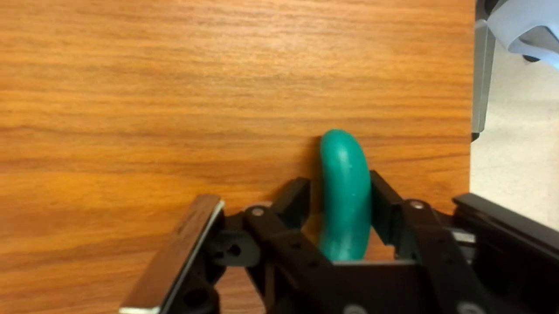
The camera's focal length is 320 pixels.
**Depth to the spot at (3, 57), please.**
13.3 cm

**Based on this photo, what's the distance between the spot at (3, 57) and the spot at (176, 280)?**
12.3 cm

**how far away is the spot at (265, 300) from the spot at (18, 245)**
11.2 cm

